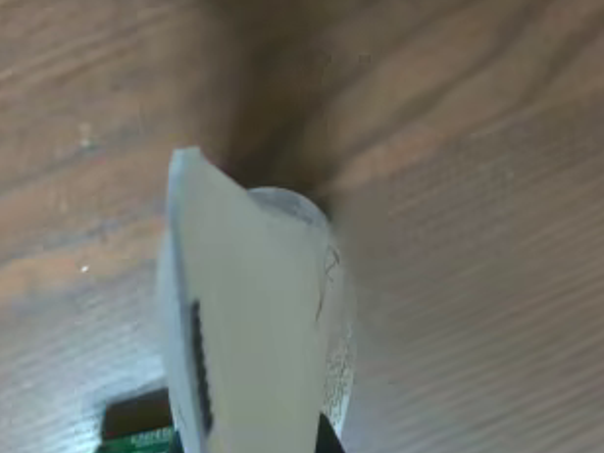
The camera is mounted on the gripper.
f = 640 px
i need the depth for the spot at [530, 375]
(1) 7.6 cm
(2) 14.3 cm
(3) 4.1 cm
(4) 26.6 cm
4
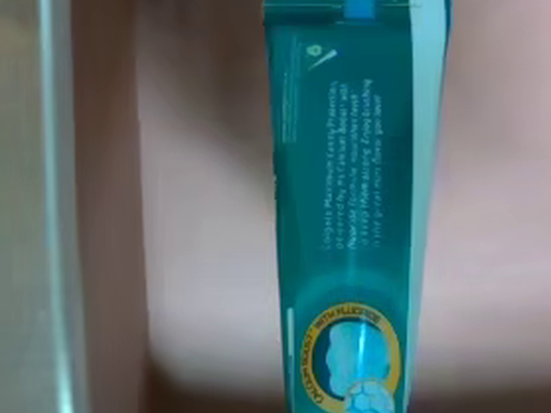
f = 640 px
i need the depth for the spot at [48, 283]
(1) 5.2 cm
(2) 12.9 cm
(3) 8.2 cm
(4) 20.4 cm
4
